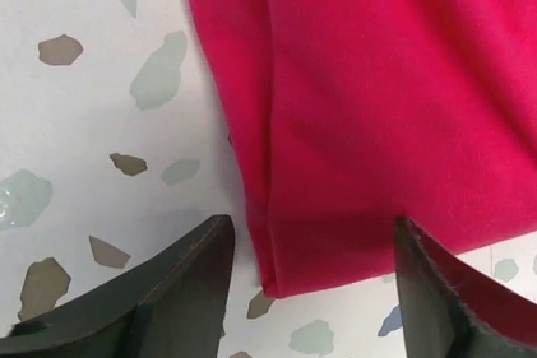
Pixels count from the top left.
Query: Should the end effector go left or right so it's aligned with the pink fabric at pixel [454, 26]? Reply in plain English.
Result: Aligning the TCP with the pink fabric requires a shift to the right.
Query: After going 1 cm forward, am I still short of the pink fabric?
Result: yes
